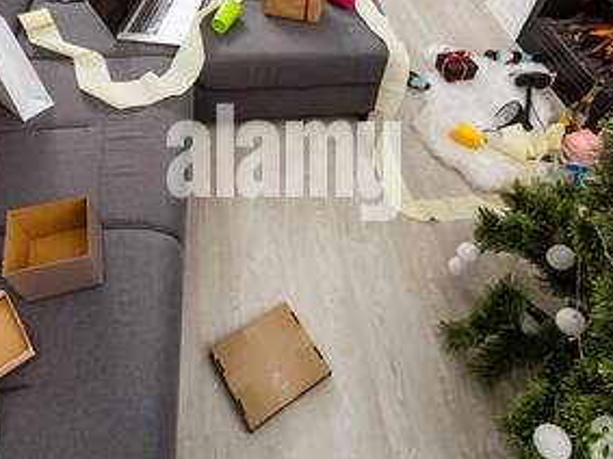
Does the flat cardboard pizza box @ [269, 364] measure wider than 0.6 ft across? Yes
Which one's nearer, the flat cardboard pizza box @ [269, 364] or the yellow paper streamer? The flat cardboard pizza box
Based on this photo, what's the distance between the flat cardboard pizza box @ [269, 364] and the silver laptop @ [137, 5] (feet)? 4.2 ft
